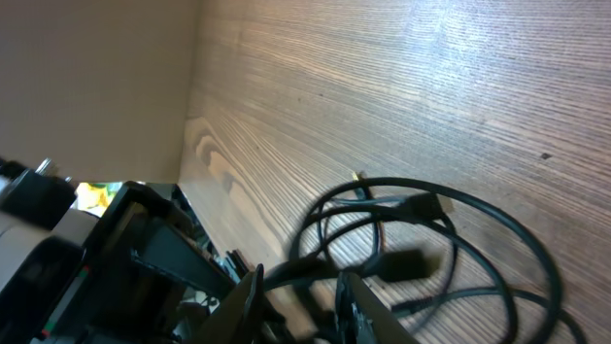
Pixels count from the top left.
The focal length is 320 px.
### I'd like the distance from the camera to the surface at x=502, y=161.
9.1 in from the camera.

### Say how far the surface at x=309, y=184 is from the surface at x=259, y=248.
Approximately 7.0 in.

### Tell me the distance from the viewpoint to the surface at x=187, y=148.
I'd estimate 32.7 in.

### How far from the camera would you say the surface at x=259, y=248 is?
Estimated at 20.7 in.

### How far back from the lens is the surface at x=101, y=76?
Approximately 27.6 in.

### Which is at a greater distance from the camera, the surface at x=305, y=139 or the surface at x=396, y=28?
The surface at x=305, y=139.

